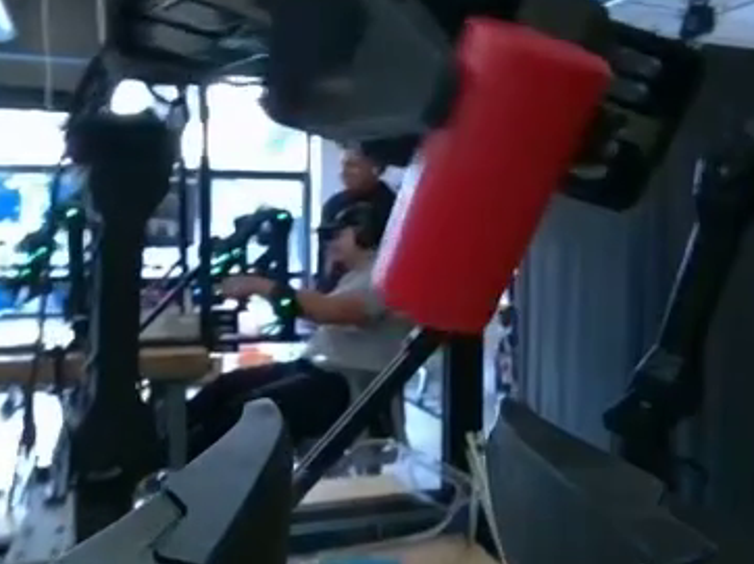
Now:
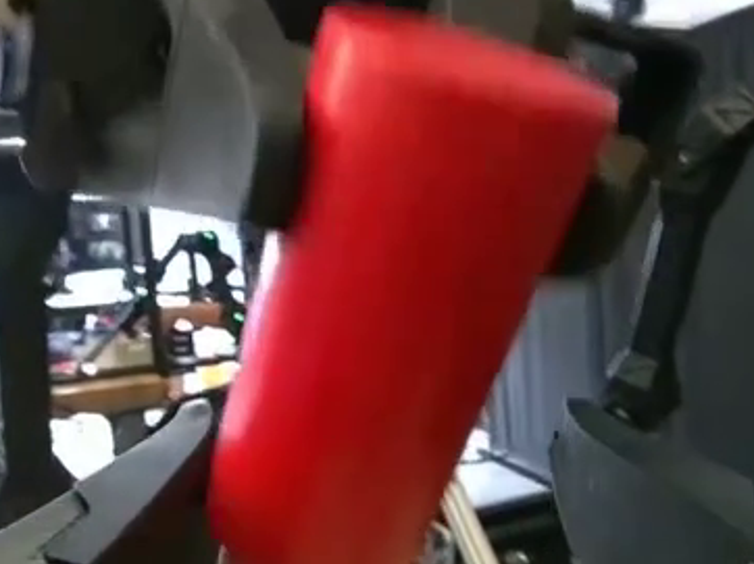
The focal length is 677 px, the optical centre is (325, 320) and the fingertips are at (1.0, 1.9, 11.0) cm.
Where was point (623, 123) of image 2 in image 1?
[647, 108]
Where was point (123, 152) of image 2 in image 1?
[323, 98]
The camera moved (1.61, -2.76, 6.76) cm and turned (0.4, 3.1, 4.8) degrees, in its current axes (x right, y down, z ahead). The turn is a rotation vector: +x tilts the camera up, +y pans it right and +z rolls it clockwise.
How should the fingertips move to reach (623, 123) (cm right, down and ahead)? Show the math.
Same point in image 1: (647, 108)
Lens distortion: small
Without the rotation = (647, 108) rotated by (-0.4, -3.1, -4.8) degrees = (585, 94)
Disparity in x = 585 - 623 = -38 px
Pixels from centre = 585 - 325 = 260 px
Depth = (focal length · move right - pixels from centre · move ahead) / disparity = (677 · 1.61 - 260 · 6.76) / (-38) = (1089.97 - 1757.6) / (-38) = -667.63 / (-38) = 17.6 cm
Right of the camera = (x - centre x) · depth / focal length = (623 - 325) · 17.6 / 677 = 7.7 cm
Down from the camera = (y - centre y) · depth / focal length = (123 - 320) · 17.6 / 677 = -5.1 cm
Offset = (right, down, depth) - fingertips = (7.7, -5.1, 17.6) - (1.0, 1.9, 11.0) = (6.7, -7.0, 6.6) cm
Between the fingers? no
